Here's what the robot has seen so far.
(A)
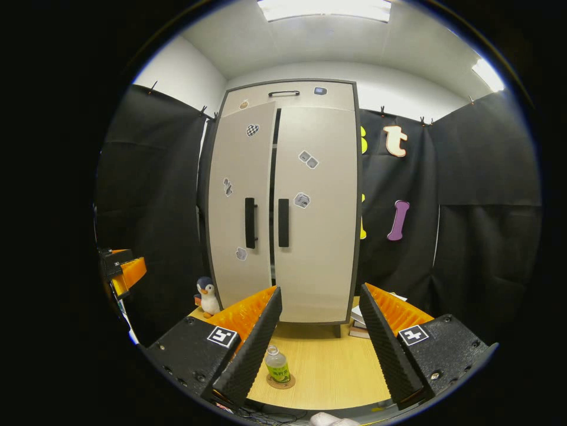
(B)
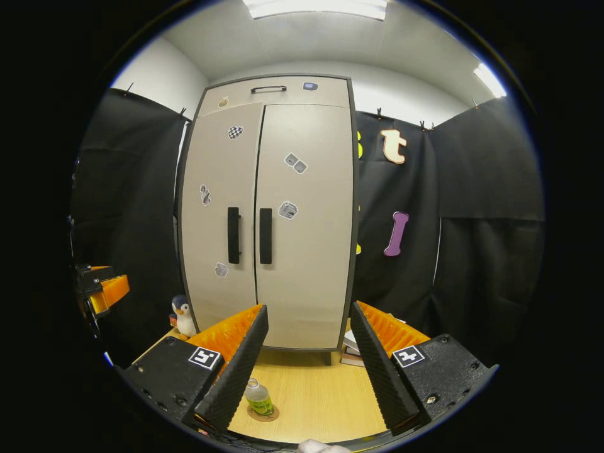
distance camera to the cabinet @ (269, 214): 438mm.
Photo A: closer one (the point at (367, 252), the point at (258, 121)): The point at (258, 121).
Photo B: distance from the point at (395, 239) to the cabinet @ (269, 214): 830mm.
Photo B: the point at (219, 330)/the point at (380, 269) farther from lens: The point at (380, 269).
